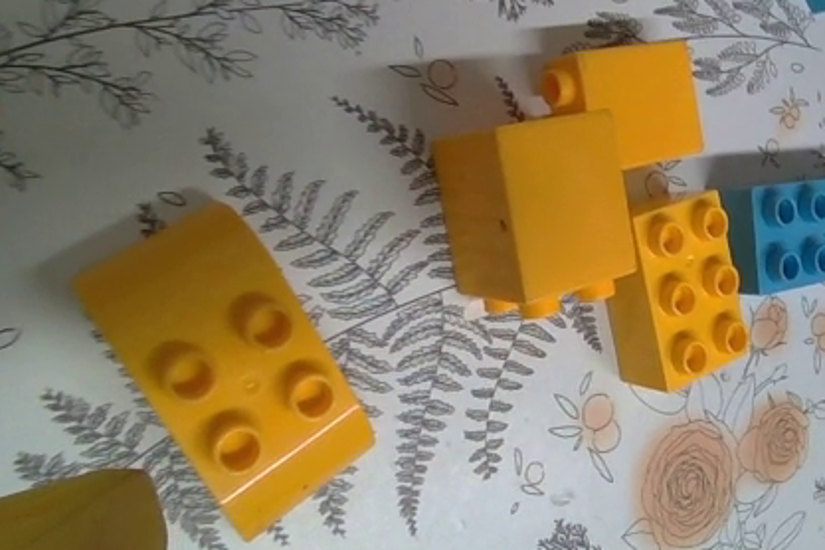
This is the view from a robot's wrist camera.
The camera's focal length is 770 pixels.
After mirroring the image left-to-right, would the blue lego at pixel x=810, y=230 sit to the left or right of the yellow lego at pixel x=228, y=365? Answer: left
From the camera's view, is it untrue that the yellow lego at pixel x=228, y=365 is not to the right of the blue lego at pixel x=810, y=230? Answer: no
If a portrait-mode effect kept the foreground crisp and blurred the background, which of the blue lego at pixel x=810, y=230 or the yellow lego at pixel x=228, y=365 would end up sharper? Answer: the yellow lego
